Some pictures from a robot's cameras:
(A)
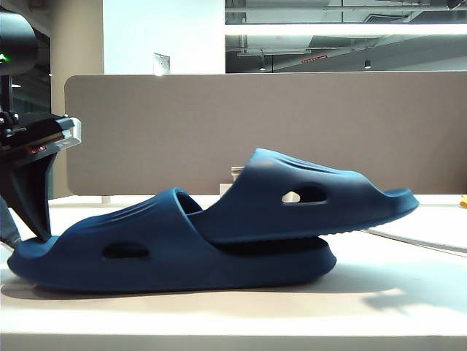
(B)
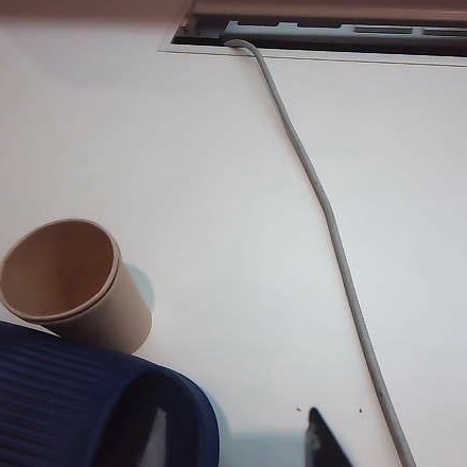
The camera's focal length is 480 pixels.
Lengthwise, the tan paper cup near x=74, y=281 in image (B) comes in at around one hundred three millimetres.
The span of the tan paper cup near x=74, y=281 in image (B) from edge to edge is seventy-two millimetres.
